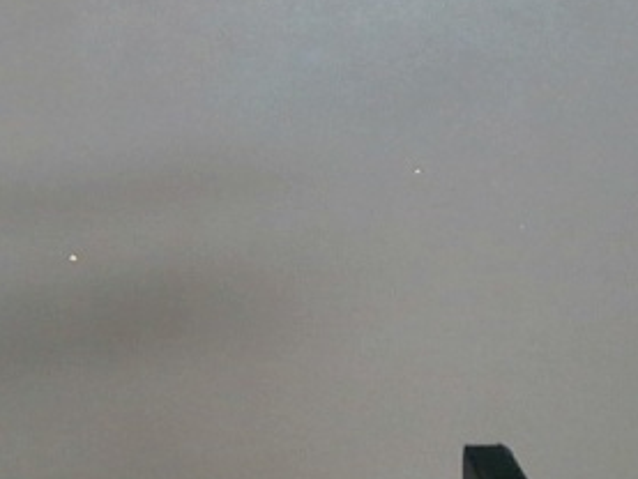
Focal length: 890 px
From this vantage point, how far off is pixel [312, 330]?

Looks like 0.639 meters.

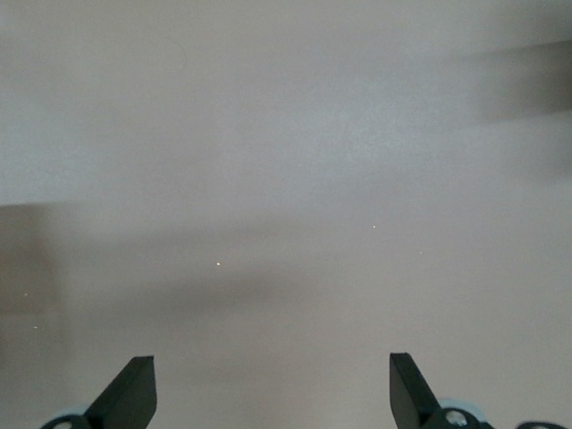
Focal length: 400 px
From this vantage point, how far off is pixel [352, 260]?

Looks like 0.611 meters.

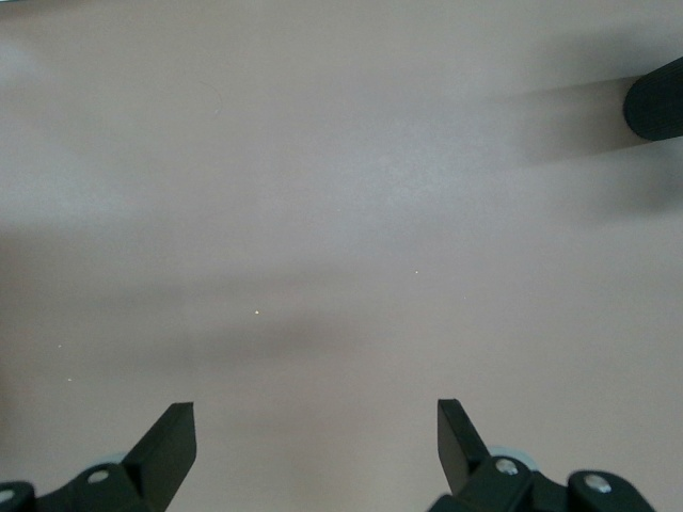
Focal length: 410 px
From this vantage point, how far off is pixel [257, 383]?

Looks like 0.635 meters.

